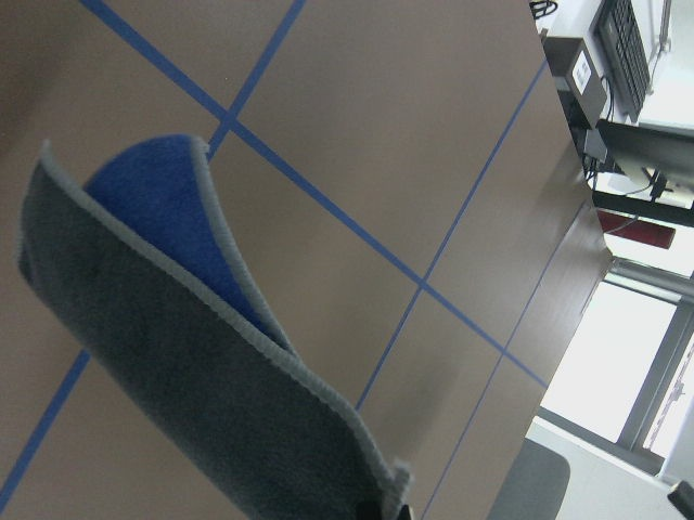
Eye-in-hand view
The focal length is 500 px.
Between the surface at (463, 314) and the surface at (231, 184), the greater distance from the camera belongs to the surface at (463, 314).
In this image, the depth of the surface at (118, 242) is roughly 21 cm.
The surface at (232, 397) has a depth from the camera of 18 cm.
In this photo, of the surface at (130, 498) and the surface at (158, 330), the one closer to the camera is the surface at (158, 330).
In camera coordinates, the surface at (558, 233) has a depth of 104 cm.
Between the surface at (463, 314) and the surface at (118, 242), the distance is 71 cm.
